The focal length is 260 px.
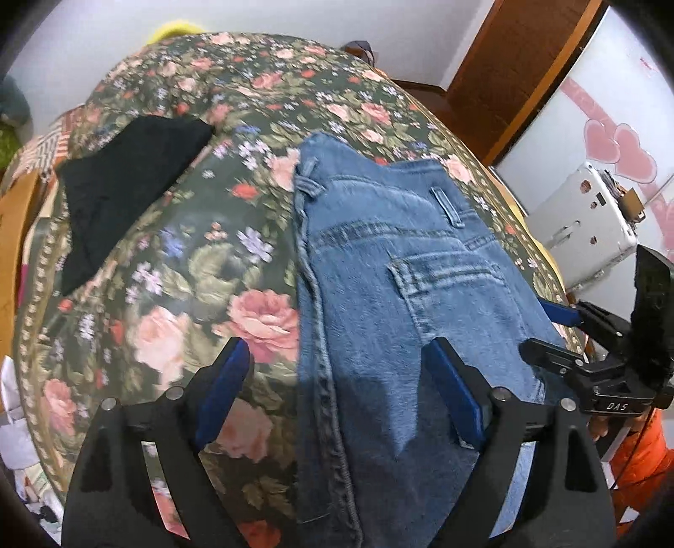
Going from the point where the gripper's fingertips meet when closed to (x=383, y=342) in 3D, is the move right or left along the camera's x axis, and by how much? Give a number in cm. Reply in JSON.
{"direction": "right", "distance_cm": 2.2}

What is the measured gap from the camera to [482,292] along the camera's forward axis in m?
0.141

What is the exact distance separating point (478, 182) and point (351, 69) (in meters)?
0.338

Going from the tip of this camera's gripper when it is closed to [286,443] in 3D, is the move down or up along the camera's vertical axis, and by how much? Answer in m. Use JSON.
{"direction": "down", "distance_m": 0.056}

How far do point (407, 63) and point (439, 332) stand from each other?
214.1 centimetres

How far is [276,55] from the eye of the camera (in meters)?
0.409

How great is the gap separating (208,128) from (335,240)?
0.227 m

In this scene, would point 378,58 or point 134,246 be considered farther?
point 378,58

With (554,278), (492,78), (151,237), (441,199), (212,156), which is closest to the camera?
(151,237)

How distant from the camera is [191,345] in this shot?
13.0 cm

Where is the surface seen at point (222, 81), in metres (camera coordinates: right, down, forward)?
(-0.214, -0.353, 0.347)

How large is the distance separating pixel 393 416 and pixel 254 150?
23.2cm

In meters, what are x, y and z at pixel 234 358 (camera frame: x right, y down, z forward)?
(-0.041, 0.034, 0.092)

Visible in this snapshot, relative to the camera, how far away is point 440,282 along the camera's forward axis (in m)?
0.135

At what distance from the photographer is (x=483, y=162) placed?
1253 mm

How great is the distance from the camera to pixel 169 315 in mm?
136

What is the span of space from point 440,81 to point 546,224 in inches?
70.45

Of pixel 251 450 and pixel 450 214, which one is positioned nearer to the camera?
pixel 251 450

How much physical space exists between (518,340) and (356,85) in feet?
1.550

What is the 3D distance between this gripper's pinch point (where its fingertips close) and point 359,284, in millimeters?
31

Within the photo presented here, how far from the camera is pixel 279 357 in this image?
139mm

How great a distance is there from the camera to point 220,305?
150 mm

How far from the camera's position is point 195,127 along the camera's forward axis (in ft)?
0.778

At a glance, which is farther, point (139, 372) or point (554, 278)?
point (554, 278)

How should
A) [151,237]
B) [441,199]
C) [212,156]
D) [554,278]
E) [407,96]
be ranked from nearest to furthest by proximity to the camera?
[151,237] → [212,156] → [441,199] → [554,278] → [407,96]

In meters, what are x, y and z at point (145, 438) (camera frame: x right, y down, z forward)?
(-0.058, 0.050, 0.049)

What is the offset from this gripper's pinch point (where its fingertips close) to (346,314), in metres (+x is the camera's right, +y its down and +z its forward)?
(0.005, -0.014, -0.004)
